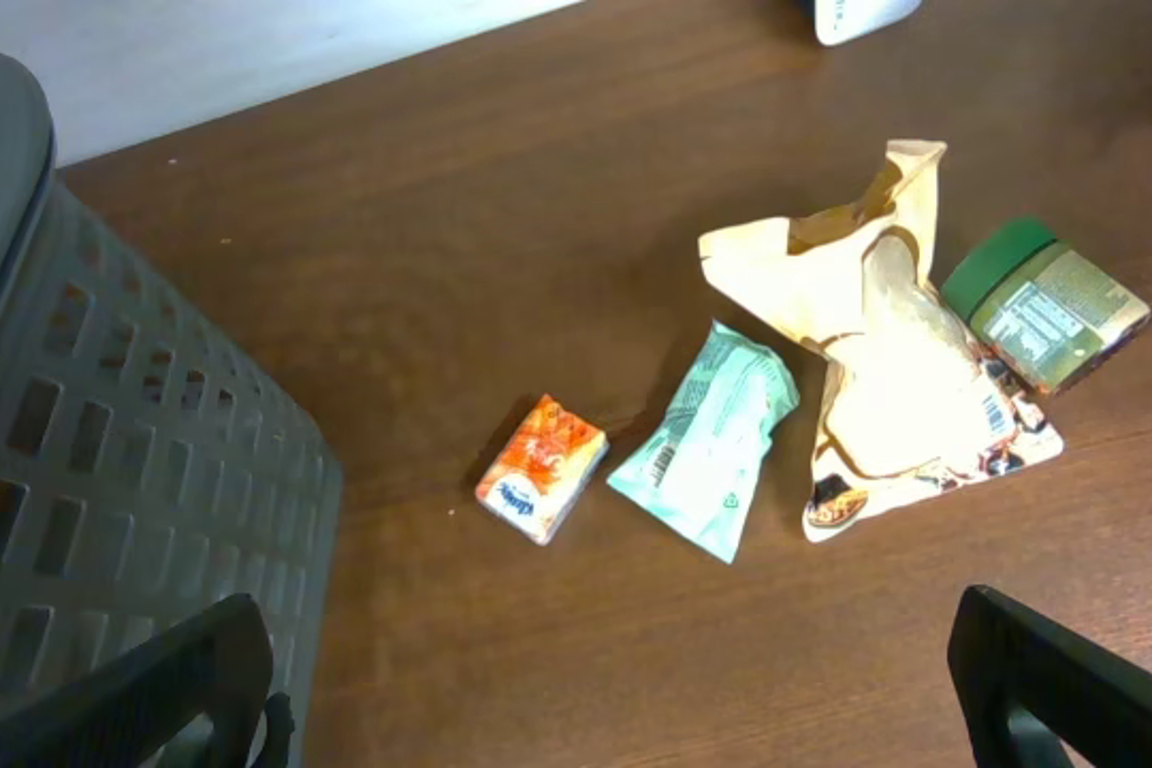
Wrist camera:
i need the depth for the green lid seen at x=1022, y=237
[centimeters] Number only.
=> 37.3
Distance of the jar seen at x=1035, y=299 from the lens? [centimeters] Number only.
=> 36.1
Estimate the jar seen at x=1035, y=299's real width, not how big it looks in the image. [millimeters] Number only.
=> 86
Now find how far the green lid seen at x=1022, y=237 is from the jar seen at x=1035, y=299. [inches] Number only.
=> 1.5
